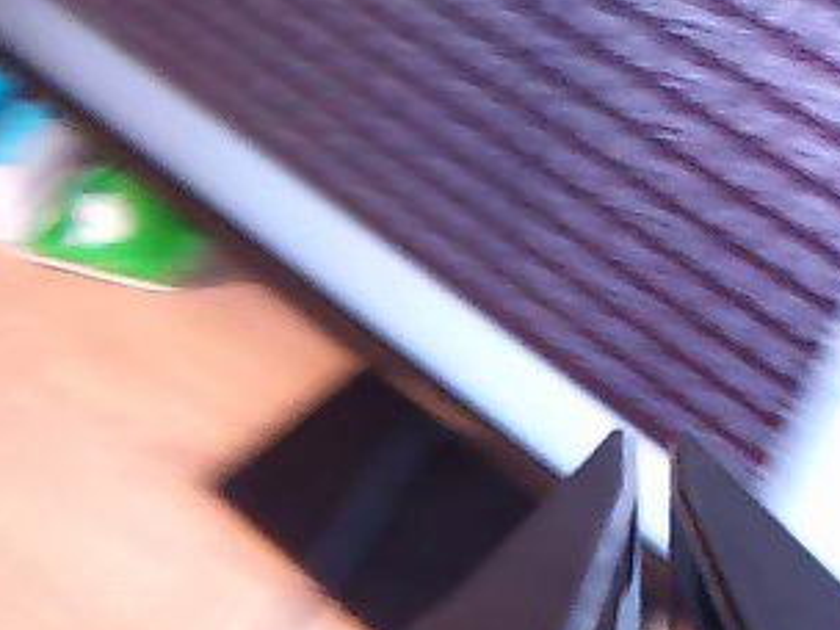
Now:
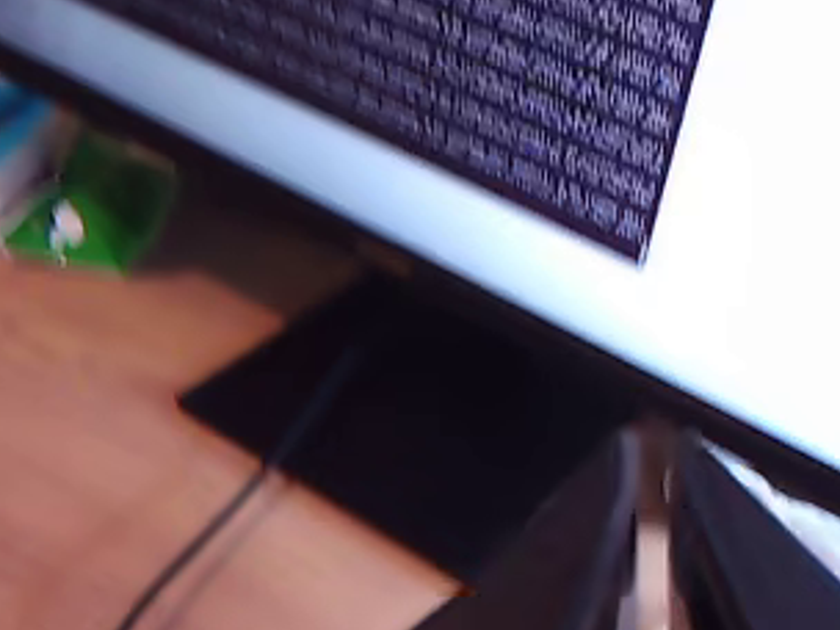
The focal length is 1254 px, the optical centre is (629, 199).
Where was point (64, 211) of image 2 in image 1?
[93, 205]
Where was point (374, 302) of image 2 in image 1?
hidden
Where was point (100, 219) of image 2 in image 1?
[138, 212]
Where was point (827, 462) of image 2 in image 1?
out of view
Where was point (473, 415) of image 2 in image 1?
hidden
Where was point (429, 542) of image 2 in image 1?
out of view
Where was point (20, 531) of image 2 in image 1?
out of view
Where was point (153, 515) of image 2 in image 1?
out of view
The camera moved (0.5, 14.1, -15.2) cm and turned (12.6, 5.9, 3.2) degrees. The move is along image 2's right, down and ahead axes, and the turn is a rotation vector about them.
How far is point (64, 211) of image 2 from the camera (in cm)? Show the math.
Same point in image 1: (93, 205)
Lens distortion: small
With the camera's turn undone = (93, 205) rotated by (-12.6, -5.9, -3.2) degrees = (-77, 530)
Parallax in y = 530 - 211 = 319 px
Pixels from centre = 530 - 199 = 331 px
Depth = (focal length * move down - pixels from centre * move ahead) / parallax = (1254 * 14.1 - 331 * (-15.2)) / 319 = (17681.4 - (-5031.2)) / 319 = 22712.6 / 319 = 71.2 cm
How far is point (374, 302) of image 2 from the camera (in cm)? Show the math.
Same point in image 1: hidden, so can't triangulate
Depth ~ 70.9 cm
